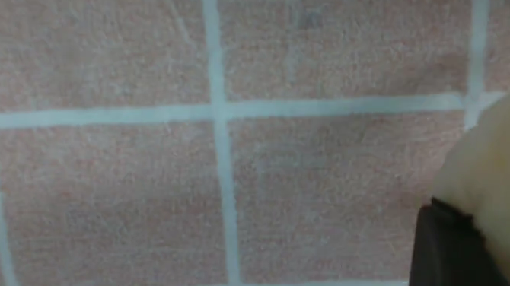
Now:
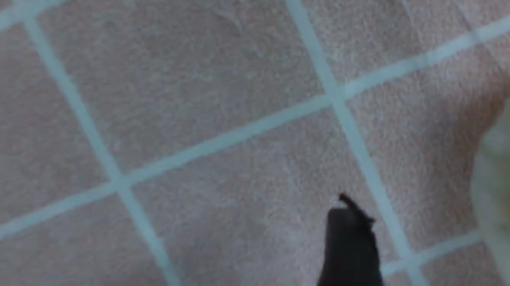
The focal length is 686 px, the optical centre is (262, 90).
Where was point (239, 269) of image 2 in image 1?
out of view
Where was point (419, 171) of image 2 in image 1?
out of view
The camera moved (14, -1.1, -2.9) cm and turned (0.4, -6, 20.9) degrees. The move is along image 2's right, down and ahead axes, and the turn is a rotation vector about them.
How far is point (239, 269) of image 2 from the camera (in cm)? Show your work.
Same point in image 1: out of view, so can't triangulate
Depth by eye: about 16.0 cm
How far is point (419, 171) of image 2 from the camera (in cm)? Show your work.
Same point in image 1: out of view, so can't triangulate
Depth by eye: about 15.3 cm
